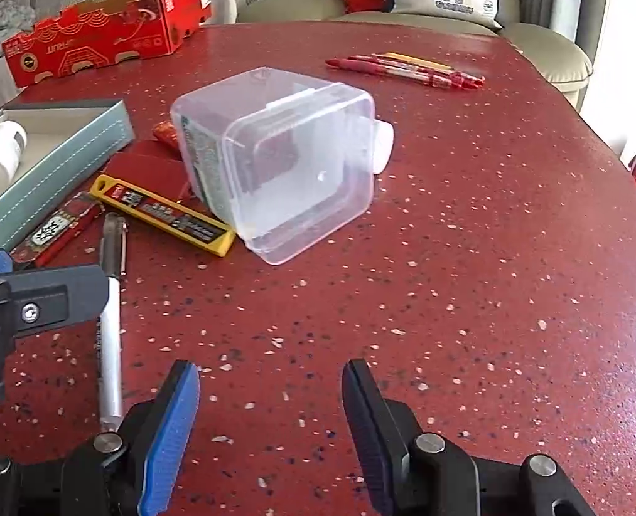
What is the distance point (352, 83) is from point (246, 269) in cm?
24.6

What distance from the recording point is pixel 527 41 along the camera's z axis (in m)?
0.806

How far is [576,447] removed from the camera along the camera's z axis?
0.385ft

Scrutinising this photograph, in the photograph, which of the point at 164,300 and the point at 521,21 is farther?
the point at 521,21

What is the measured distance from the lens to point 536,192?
0.752 feet

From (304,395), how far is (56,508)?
99 mm

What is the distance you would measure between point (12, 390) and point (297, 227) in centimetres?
15.6

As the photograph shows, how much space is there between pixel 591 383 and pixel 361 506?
0.116 m

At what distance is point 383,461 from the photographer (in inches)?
3.00

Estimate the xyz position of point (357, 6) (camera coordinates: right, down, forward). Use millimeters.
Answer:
(157, -837, 1094)

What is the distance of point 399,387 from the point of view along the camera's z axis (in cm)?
14.1

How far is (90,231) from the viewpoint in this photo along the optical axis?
20.2 centimetres

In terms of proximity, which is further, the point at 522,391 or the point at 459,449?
the point at 522,391

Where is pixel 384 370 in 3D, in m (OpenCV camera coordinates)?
(0.027, 0.044, 0.147)

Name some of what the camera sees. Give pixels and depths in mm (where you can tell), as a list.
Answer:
- clear plastic container (285, 161)
- sofa (434, 22): 881 mm

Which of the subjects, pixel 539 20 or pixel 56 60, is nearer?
pixel 56 60

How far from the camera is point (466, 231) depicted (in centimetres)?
20.1

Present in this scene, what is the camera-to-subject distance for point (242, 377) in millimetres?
144
